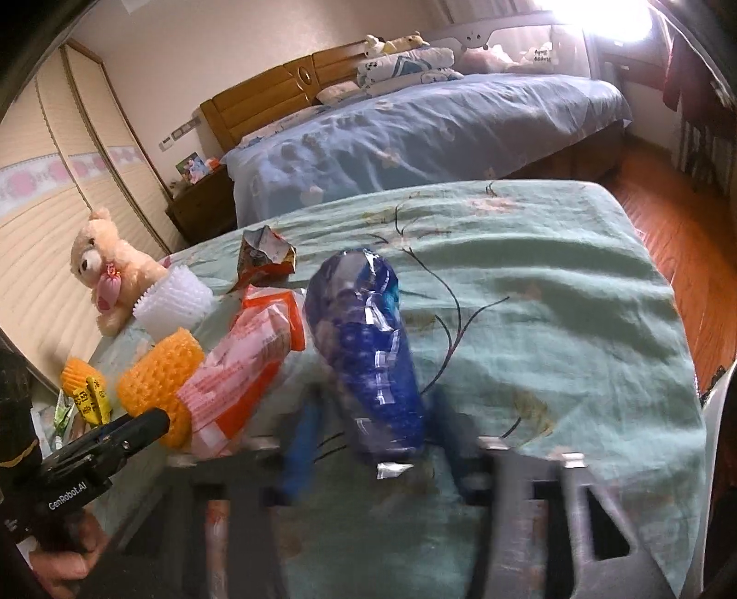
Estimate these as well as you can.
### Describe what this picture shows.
A gripper reaches toward a shiny blue package on a green floral cloth, with other wrappers, foam netting and a teddy bear nearby and a bed in the background.

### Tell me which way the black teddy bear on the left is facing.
The teddy bear on the left is not black but light tan, and it faces toward the left.

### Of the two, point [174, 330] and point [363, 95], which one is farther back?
point [363, 95]

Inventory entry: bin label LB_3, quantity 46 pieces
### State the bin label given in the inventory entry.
The bin label is LB_3.

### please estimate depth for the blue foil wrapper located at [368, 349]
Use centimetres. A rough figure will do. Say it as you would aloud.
eleven centimetres

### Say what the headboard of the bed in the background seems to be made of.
Brown wood

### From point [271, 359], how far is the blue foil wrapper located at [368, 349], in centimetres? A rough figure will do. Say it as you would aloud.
seven centimetres

